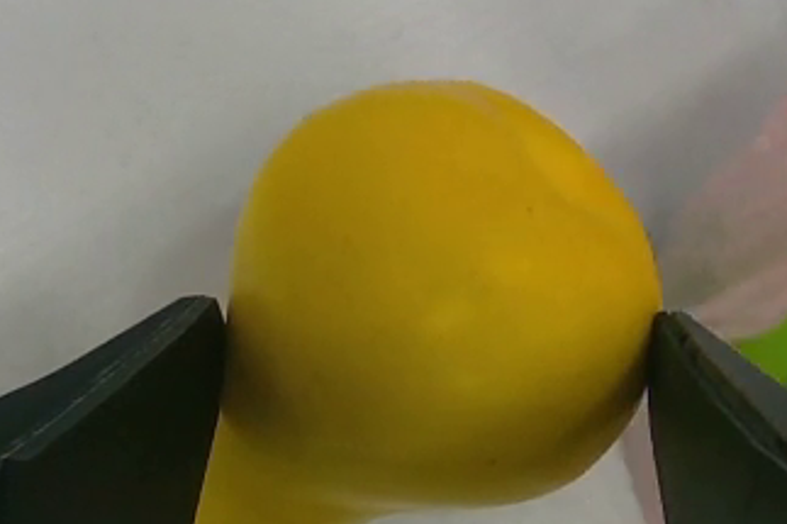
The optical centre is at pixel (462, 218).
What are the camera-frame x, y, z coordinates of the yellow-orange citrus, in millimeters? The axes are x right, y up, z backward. (-4, -12, -123)
